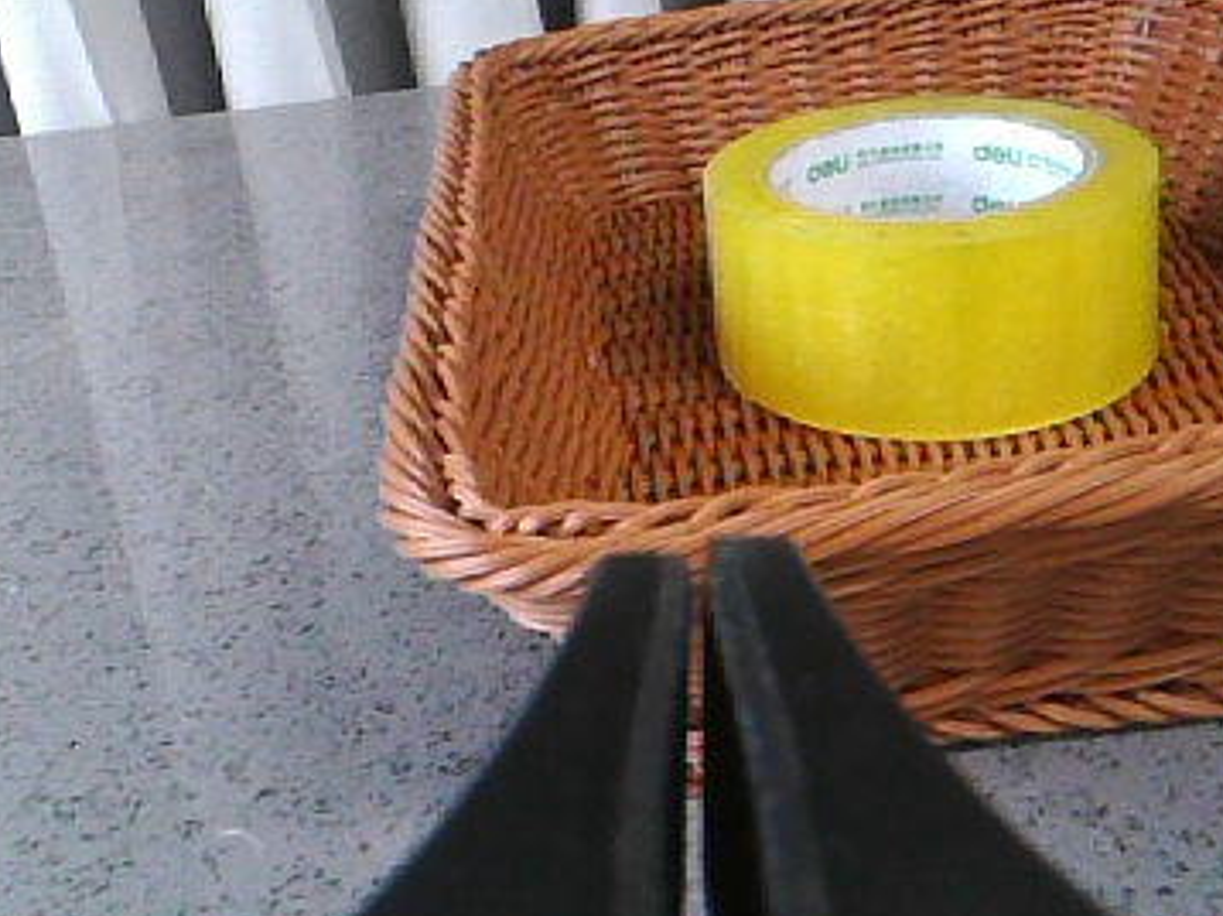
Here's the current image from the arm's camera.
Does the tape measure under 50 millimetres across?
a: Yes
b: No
b
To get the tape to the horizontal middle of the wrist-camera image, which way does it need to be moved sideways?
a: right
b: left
b
